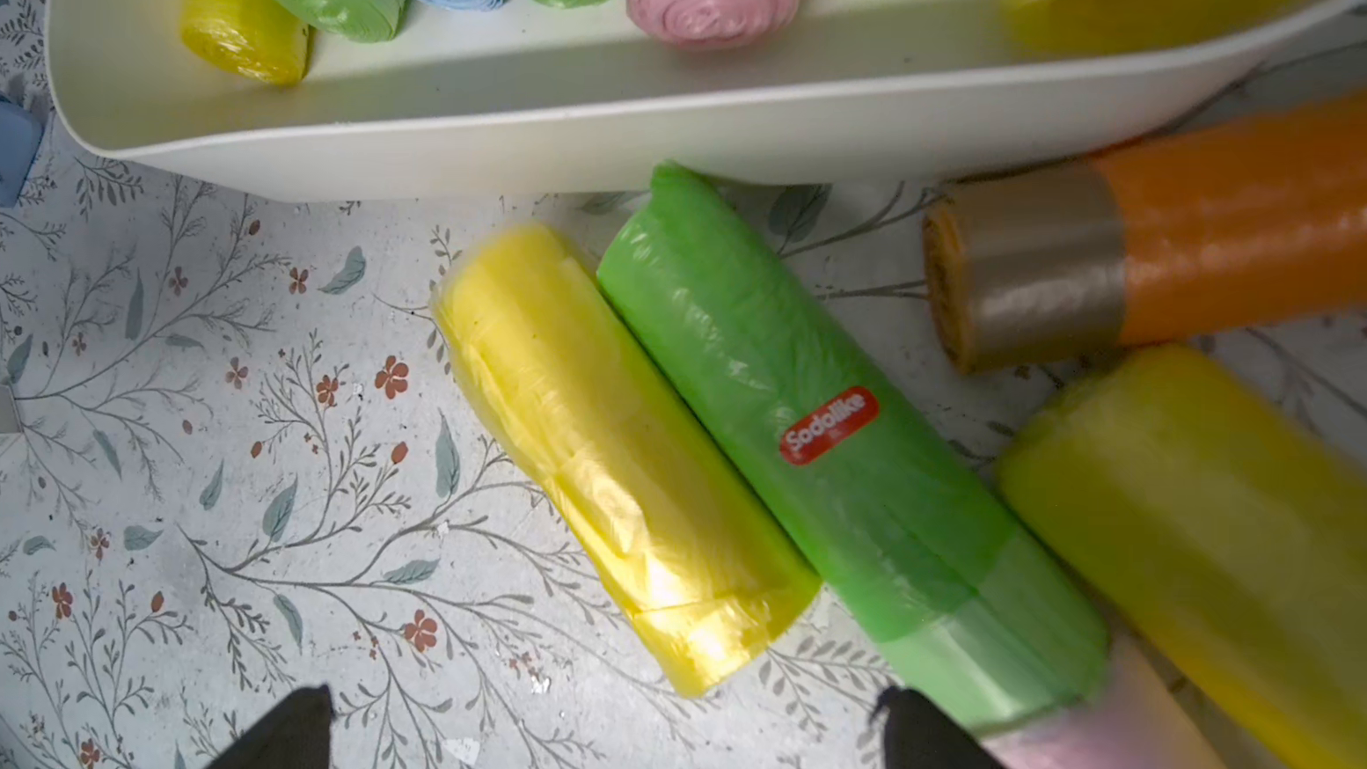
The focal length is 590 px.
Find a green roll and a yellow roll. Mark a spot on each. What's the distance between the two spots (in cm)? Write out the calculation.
Green roll: pixel (957, 592), depth ≈ 13.1 cm
Yellow roll: pixel (711, 582), depth ≈ 14.8 cm
Gap across the image ≈ 5.2 cm
Depth gap = 14.8 - 13.1 = 1.7 cm
Distance = √(gap across the image² + depth gap²) = √(5.2² + 1.7²) = 5.5 cm
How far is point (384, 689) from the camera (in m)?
0.24
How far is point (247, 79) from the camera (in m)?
0.26
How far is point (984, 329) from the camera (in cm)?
13.3
